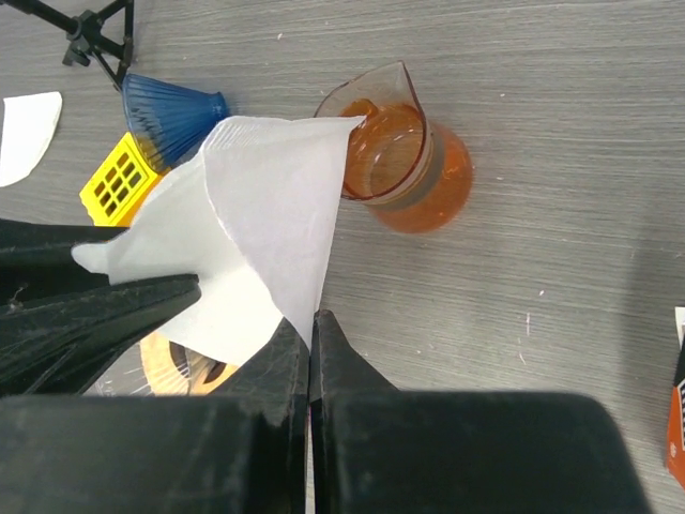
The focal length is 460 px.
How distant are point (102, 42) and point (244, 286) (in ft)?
1.467

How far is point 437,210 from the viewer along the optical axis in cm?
34.2

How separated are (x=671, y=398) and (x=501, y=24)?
293 mm

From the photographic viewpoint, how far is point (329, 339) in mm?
111

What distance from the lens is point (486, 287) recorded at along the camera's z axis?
1.181ft

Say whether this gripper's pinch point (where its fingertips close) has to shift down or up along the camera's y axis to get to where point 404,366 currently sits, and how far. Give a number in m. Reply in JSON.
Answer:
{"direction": "down", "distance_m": 0.070}

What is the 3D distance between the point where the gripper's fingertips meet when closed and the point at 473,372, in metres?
0.250

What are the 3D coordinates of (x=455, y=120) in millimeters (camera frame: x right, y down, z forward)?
(90, -109, 374)

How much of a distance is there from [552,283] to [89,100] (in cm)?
53.4

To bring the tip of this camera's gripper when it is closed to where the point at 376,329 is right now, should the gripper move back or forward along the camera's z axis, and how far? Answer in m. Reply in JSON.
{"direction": "forward", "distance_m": 0.243}

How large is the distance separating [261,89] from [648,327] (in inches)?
14.74

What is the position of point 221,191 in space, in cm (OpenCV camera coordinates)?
(-3.3, -1.8, 12.3)

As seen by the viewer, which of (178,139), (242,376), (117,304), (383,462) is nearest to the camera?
(383,462)

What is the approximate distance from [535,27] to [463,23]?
5.4cm

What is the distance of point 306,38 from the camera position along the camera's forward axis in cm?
42.8

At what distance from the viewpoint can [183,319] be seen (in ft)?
0.514

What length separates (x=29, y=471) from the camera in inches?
1.17

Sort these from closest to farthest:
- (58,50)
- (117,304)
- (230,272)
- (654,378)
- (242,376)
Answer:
(242,376) → (117,304) → (230,272) → (654,378) → (58,50)

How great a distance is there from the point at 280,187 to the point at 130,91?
1.160 ft

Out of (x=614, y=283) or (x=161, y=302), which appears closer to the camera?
(x=161, y=302)

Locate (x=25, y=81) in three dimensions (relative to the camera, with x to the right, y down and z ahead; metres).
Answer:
(-0.415, -0.229, 0.583)

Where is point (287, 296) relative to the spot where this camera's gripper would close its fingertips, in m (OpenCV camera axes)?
(-0.004, -0.010, -0.030)

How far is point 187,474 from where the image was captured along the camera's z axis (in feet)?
0.099

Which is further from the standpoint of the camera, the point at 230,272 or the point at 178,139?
the point at 178,139

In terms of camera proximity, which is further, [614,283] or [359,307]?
[359,307]

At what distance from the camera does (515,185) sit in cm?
35.5

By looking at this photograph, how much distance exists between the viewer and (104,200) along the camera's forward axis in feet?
1.561
